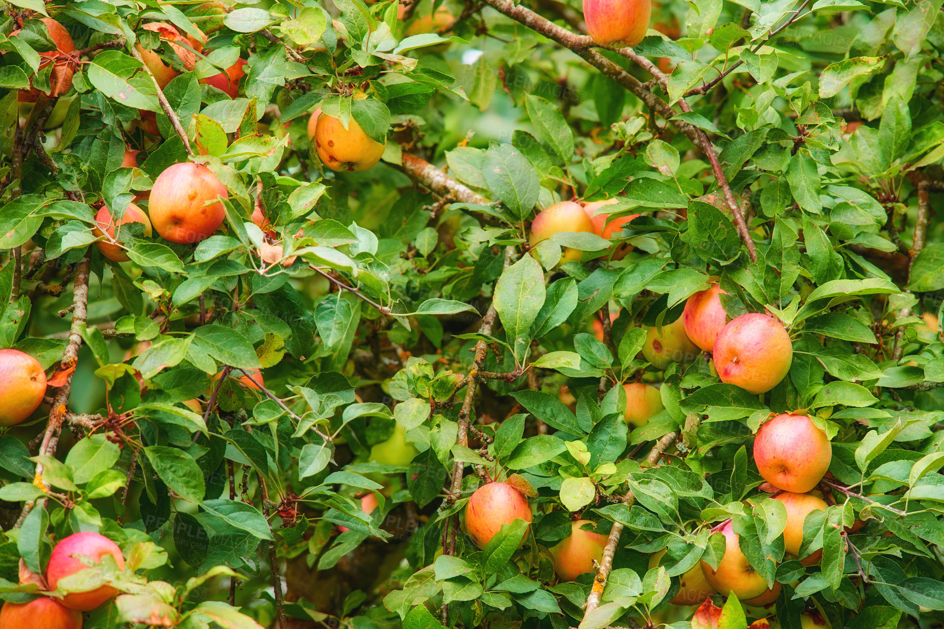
Along its longest axis, the green leaf at (519, 301) measures 10.0 centimeters.
From the image, the width of the green leaf at (519, 301) is estimated at 4.7 centimeters.
The z-distance from the camera to the green leaf at (519, 301) is 103.1 centimeters.
From the image, the width of the ripe red apple at (792, 452) is estimated at 6.9 centimeters.
The red apple at (187, 203) sits 93.9 centimeters from the camera.
From the image, the width of the red apple at (187, 203) is estimated at 7.0 centimeters.
